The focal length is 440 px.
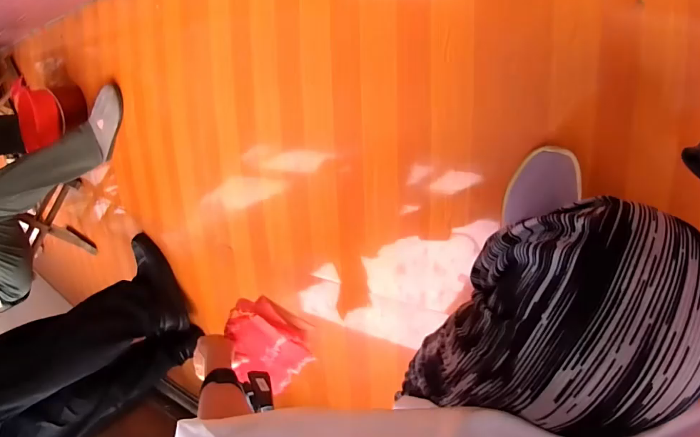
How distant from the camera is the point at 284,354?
0.712 metres

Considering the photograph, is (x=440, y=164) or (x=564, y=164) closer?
(x=564, y=164)

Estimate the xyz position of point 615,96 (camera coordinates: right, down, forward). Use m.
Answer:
(0.313, -0.143, 0.437)

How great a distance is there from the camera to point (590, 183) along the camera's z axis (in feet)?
1.607

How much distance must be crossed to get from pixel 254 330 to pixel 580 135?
569 millimetres

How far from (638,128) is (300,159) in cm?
52.0

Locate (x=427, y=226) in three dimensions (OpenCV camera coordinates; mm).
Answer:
(114, 12, 639)

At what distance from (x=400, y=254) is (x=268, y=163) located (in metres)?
0.286

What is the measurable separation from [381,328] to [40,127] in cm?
100.6

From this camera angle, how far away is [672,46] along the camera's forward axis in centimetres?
37.3

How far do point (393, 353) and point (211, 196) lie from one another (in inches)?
19.14

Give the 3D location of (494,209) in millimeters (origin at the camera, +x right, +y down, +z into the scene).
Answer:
(196, -11, 574)

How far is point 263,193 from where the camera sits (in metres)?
0.805

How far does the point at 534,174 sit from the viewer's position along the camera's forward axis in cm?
49.0

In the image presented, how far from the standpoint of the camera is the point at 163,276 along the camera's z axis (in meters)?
1.072

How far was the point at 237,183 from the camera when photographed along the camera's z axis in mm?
834

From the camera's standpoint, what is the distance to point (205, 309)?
1082mm

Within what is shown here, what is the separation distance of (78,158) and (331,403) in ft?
2.798

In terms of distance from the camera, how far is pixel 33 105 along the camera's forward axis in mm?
914

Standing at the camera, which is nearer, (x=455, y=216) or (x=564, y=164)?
(x=564, y=164)
